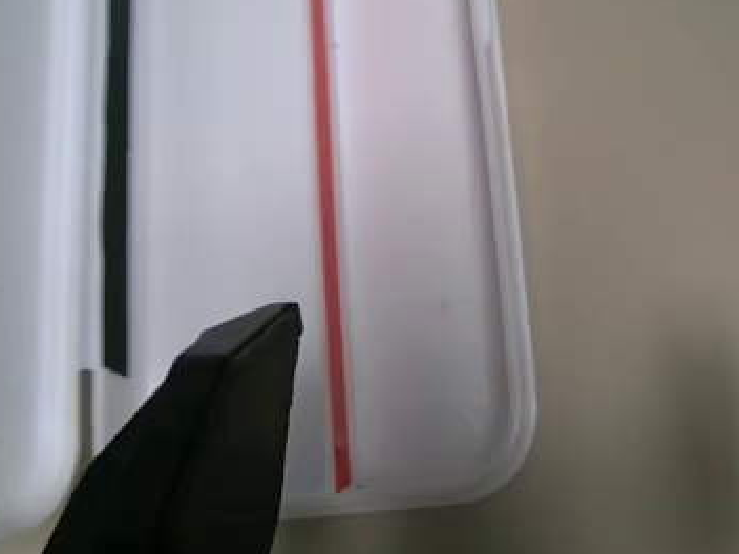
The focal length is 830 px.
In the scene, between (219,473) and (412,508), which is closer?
(219,473)

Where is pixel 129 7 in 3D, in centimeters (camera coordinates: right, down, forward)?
(-5.6, -6.3, 20.3)

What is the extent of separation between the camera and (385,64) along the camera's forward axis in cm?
18.6

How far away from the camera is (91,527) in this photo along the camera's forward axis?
0.268 feet

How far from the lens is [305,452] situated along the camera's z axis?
166 mm

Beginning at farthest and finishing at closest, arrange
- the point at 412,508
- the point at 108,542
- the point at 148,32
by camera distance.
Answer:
the point at 148,32 > the point at 412,508 > the point at 108,542

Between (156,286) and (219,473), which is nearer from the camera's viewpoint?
(219,473)

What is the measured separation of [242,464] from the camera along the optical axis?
10.1 cm

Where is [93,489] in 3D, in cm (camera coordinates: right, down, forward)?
(-2.7, 2.1, 8.6)

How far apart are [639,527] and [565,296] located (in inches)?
1.84

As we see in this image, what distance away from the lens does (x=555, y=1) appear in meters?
0.183

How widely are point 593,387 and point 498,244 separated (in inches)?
1.36

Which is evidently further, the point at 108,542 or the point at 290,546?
the point at 290,546

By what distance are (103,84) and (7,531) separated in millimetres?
96

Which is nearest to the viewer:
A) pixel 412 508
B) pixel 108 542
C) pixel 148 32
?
pixel 108 542

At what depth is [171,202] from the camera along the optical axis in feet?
0.615

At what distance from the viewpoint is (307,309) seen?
0.569 feet

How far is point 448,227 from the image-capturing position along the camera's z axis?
17.3 centimetres

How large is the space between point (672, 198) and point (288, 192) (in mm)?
81

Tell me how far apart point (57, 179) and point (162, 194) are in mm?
21

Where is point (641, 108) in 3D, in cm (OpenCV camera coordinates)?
(5.8, -3.6, 17.1)

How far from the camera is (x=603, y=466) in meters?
0.153
